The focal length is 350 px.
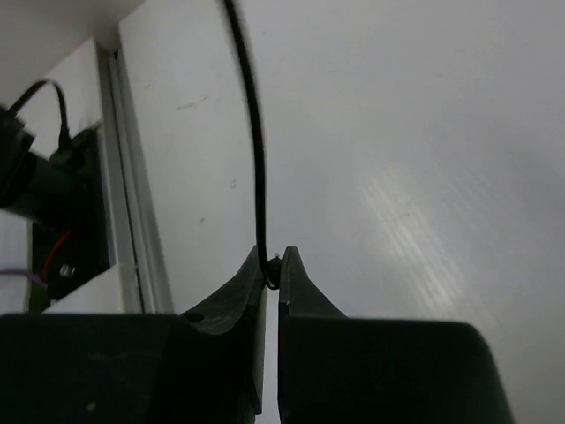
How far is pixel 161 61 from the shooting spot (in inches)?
16.44

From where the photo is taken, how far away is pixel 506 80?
0.730ft

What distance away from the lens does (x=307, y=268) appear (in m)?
0.232

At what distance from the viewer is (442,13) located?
0.867 feet

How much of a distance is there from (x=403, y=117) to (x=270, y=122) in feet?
0.365

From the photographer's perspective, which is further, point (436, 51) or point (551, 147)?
point (436, 51)

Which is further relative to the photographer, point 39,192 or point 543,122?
point 39,192

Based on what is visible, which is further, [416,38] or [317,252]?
[416,38]

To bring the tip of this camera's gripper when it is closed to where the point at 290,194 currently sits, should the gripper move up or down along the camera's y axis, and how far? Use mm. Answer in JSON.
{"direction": "up", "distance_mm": 30}

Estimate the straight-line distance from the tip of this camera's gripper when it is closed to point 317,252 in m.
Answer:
0.089

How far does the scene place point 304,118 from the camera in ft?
0.931

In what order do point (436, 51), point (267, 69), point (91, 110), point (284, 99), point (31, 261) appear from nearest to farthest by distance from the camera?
point (436, 51), point (284, 99), point (267, 69), point (31, 261), point (91, 110)

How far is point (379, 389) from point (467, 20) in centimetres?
29.8

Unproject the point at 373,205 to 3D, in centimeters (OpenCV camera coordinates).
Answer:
(5.5, -0.3, 22.9)

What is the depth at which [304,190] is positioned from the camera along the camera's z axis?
257 millimetres

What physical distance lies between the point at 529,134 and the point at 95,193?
1.236 ft

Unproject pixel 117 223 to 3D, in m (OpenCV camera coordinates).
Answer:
(-0.165, 0.014, 0.330)

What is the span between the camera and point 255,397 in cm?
7.3

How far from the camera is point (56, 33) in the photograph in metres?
0.499

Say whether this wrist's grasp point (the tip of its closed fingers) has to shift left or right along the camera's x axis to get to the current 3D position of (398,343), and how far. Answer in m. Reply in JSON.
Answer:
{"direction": "right", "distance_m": 0.016}

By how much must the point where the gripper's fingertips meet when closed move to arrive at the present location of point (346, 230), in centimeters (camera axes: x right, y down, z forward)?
(4.3, -0.5, 8.1)

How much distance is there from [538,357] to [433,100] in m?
0.166

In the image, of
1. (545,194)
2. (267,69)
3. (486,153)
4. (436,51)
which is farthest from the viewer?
(267,69)

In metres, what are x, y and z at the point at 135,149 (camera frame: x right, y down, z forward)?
(-0.167, -0.064, 0.372)

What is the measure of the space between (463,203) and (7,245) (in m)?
0.483

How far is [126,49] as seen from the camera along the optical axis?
469 mm

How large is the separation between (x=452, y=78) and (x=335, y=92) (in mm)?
86
